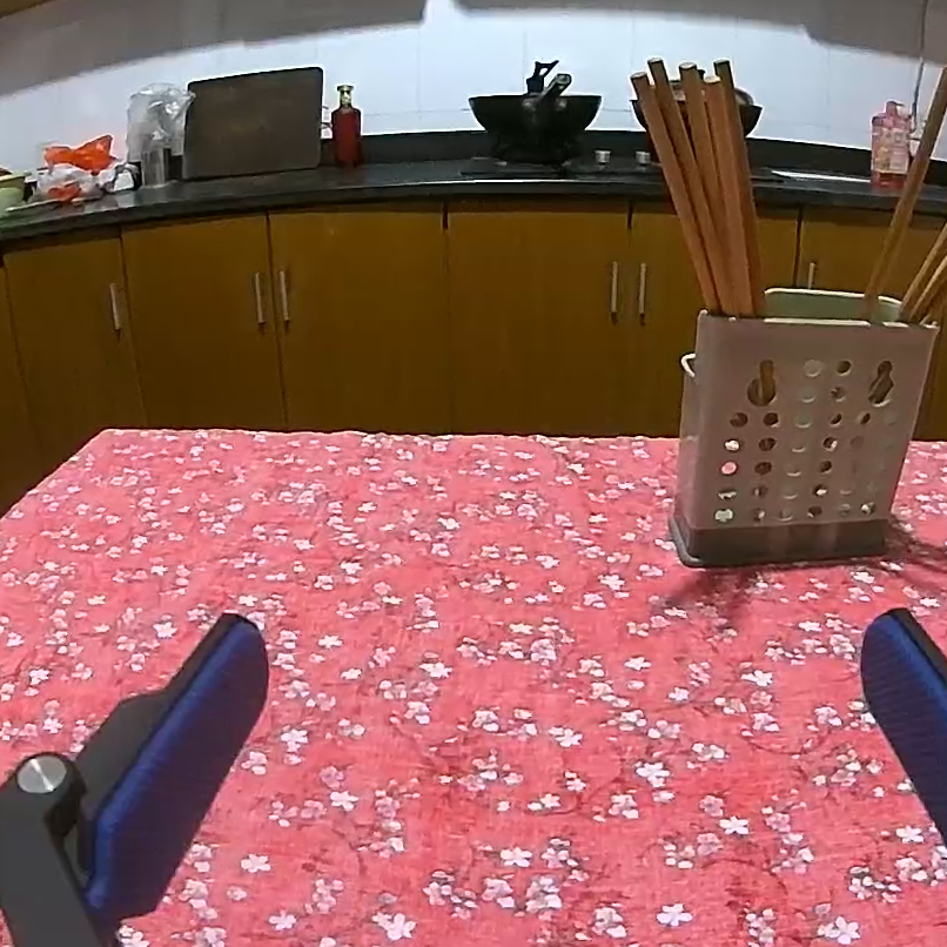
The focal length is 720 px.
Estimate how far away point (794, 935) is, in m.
0.182
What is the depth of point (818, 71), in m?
1.859
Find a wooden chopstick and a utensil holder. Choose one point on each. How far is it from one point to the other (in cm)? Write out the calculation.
Wooden chopstick: pixel (644, 92), depth: about 27.2 cm
Utensil holder: pixel (801, 404), depth: about 35.8 cm
Difference across the image: about 15.4 cm
Depth difference = 35.8 - 27.2 = 8.6 cm
Distance = sqrt(difference across the image^2 + depth difference^2) = sqrt(15.4^2 + 8.6^2) = 17.6 cm
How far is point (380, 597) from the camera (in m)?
0.355
